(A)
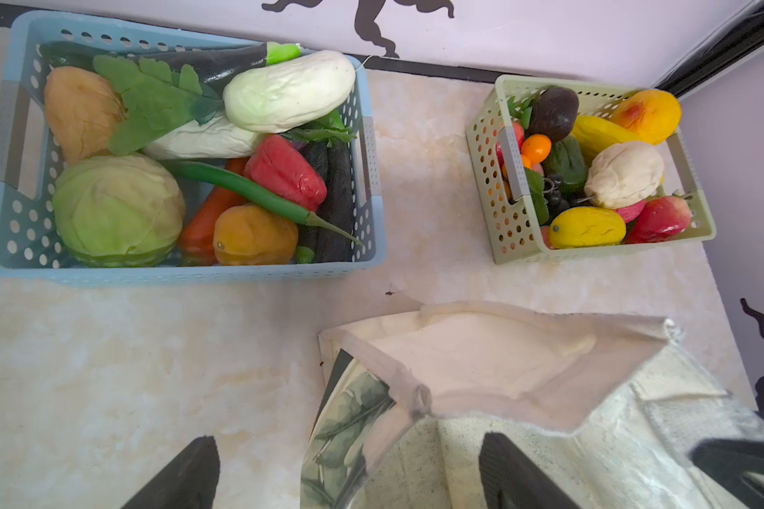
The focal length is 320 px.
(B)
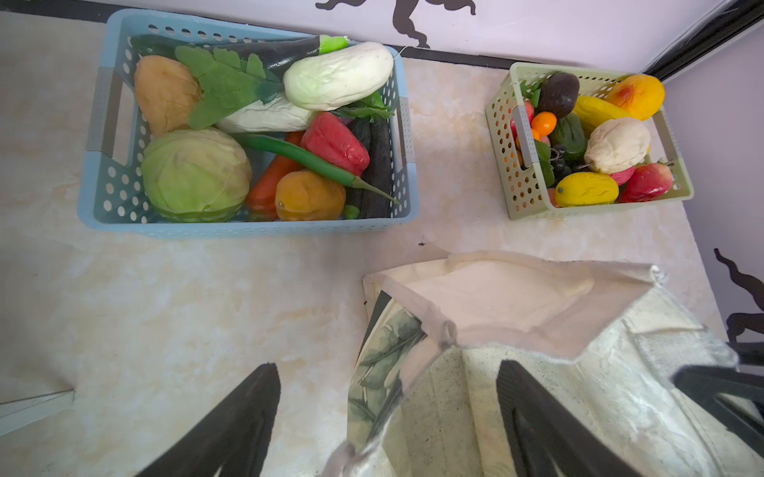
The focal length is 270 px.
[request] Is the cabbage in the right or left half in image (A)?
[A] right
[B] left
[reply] B
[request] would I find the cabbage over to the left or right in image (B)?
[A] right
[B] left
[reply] B
